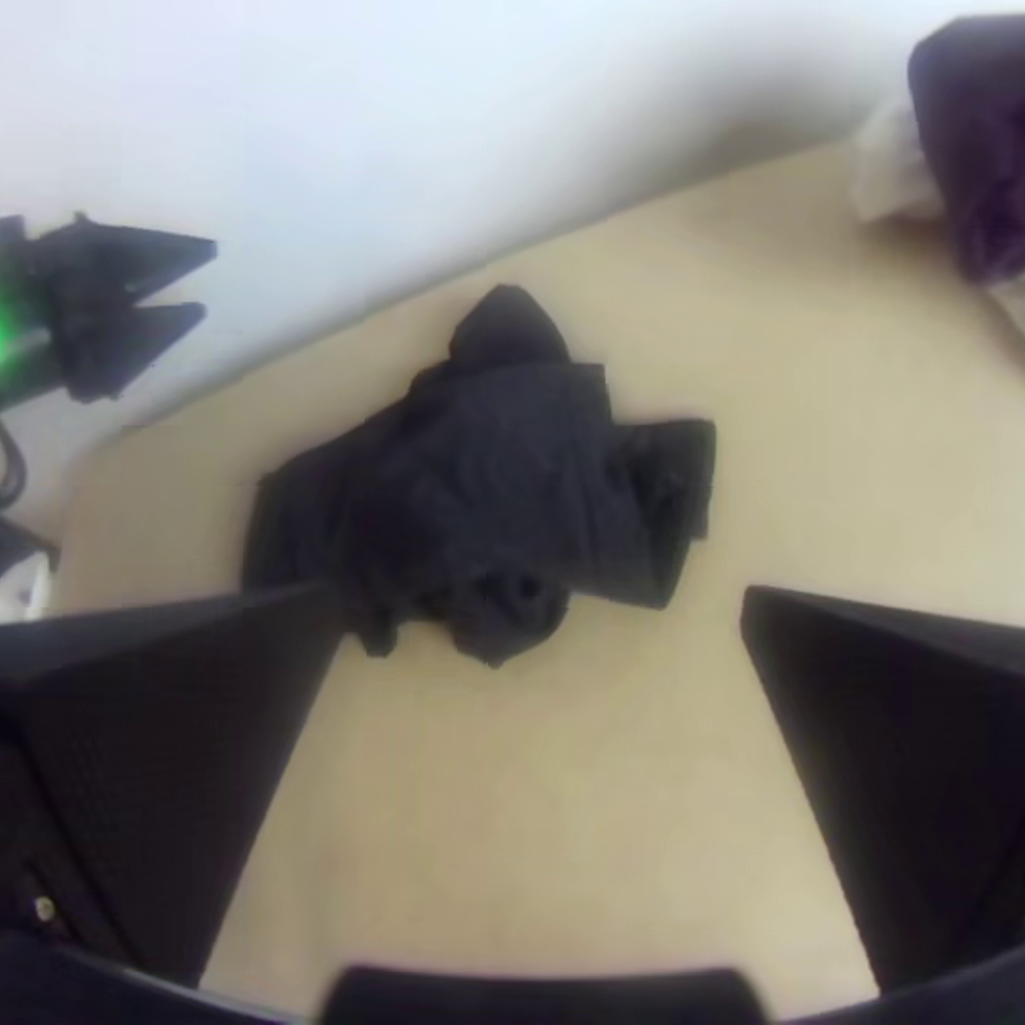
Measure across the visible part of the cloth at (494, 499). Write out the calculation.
Physical size ≈ 23.0 cm
Opposite edges: (385, 653), (590, 364)
Size in the image = √((590 - 385)² + (653 - 364)²) = 354 px
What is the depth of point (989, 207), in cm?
23.5
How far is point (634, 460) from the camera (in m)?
0.370
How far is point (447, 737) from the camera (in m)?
0.355
